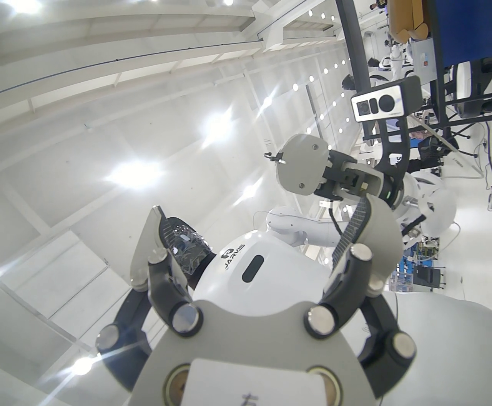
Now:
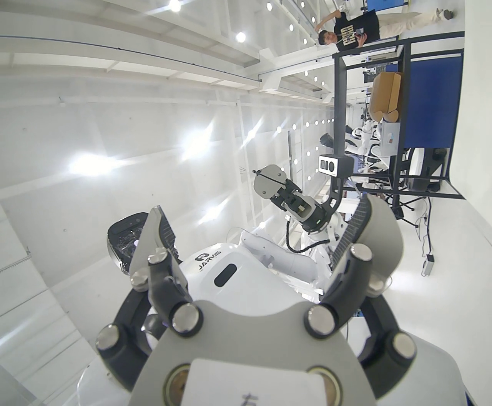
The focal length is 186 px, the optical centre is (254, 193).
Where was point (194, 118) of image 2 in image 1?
[206, 103]
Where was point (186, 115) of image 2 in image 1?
[198, 104]
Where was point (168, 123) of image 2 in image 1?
[183, 117]
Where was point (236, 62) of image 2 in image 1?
[231, 29]
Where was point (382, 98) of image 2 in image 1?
[403, 13]
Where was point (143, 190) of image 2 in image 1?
[180, 187]
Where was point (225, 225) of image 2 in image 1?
[263, 201]
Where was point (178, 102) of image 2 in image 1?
[186, 93]
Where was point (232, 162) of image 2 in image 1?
[255, 137]
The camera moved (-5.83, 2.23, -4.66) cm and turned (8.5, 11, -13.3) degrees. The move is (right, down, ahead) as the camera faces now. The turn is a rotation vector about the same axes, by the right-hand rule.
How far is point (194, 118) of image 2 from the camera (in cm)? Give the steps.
Same point in image 1: (206, 103)
Lens distortion: small
Without the rotation = (206, 103) rotated by (-8.5, -11, 13.3) degrees = (190, 118)
Disparity in x = 190 - 194 = -4 px, too small to triangulate
Depth ≈ 363.0 cm
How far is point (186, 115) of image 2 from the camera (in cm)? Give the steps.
Same point in image 1: (198, 104)
Lens distortion: small
Without the rotation = (198, 104) rotated by (-8.5, -11, 13.3) degrees = (181, 117)
Disparity in x = 181 - 186 = -5 px, too small to triangulate
Depth ≈ 350.3 cm
